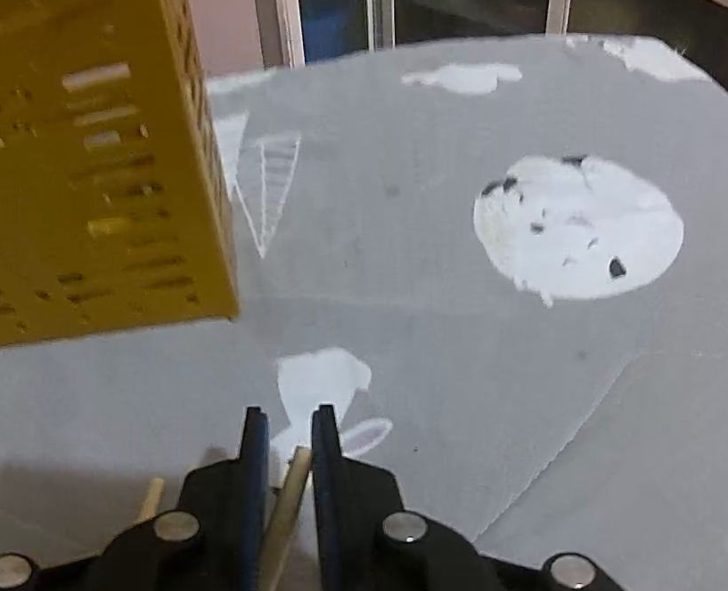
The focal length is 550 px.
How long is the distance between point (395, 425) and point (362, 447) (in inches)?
0.53

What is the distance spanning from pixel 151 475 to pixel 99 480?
0.74 inches

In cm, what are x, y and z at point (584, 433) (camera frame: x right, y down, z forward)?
(7.7, 4.7, 17.5)

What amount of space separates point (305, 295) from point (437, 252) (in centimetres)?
5.9

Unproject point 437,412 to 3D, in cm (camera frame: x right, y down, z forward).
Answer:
(2.5, 3.9, 18.1)

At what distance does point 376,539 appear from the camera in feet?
0.248

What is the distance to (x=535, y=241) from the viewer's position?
23.5 centimetres

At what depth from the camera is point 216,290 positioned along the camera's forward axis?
0.200 metres

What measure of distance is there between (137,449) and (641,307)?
0.203 m

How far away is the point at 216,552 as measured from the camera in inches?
2.80

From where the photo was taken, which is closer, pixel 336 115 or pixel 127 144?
pixel 127 144

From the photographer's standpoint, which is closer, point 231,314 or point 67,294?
point 67,294

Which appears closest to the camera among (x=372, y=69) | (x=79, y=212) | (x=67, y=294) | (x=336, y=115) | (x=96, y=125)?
(x=96, y=125)

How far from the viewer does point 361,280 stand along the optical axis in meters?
0.220

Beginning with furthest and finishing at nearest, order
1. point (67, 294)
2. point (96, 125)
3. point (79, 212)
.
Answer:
1. point (67, 294)
2. point (79, 212)
3. point (96, 125)

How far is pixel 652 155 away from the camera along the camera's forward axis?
0.932 feet

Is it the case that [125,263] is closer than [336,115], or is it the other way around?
[125,263]

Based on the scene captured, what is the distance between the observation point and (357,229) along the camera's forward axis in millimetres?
239

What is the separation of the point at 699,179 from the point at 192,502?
1.016 ft

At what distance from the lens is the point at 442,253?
229 mm

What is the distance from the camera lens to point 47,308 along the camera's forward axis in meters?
0.187

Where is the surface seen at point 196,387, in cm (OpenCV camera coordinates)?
(-5.9, 3.3, 18.8)

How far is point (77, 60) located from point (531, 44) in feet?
1.106
